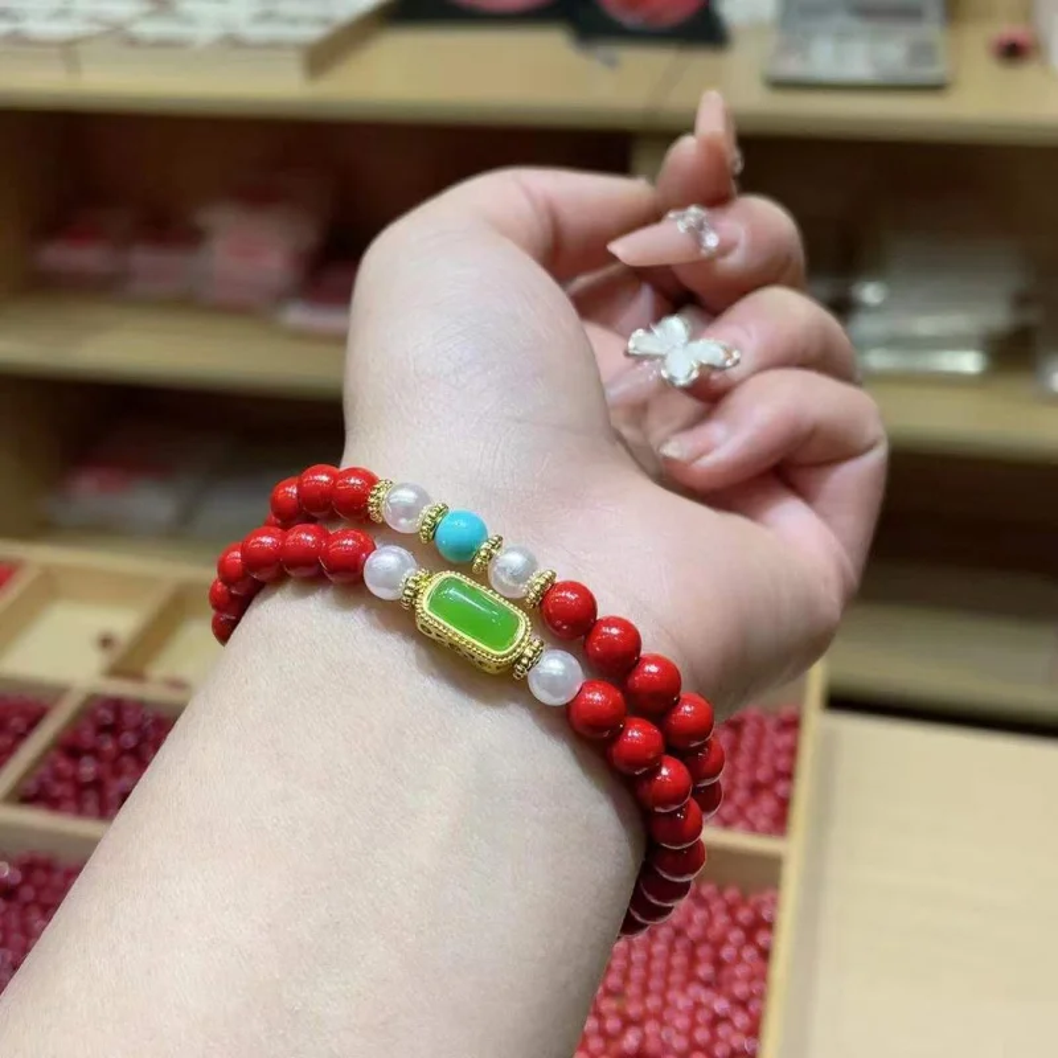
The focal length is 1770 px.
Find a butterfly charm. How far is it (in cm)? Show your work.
Position in the image: (680, 351)
Opposite edges: (628, 339), (734, 365)
Apparent size = √((734 - 628)² + (365 - 339)²) = 109 px
Physical size ≈ 1.7 cm
Distance = focal length · physical size / apparent size = 1770 · 1.7 / 109 = 27.6 cm
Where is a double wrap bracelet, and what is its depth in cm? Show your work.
Position in the image: (503, 643)
Opposite edges: (281, 484), (717, 802)
Apparent size = √((717 - 281)² + (802 - 484)²) = 540 px
Physical size ≈ 7.0 cm
Distance = focal length · physical size / apparent size = 1770 · 7.0 / 540 = 22.9 cm
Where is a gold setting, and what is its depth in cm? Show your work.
Position in the image: (464, 640)
Opposite edges: (407, 578), (533, 663)
Apparent size = √((533 - 407)² + (663 - 578)²) = 152 px
Physical size ≈ 1.9 cm
Distance = focal length · physical size / apparent size = 1770 · 1.9 / 152 = 22.1 cm
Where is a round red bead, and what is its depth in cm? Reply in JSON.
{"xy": [653, 685], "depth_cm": 22.7}
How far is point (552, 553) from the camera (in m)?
0.24
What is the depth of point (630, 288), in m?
0.30
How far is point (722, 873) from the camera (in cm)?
37.4
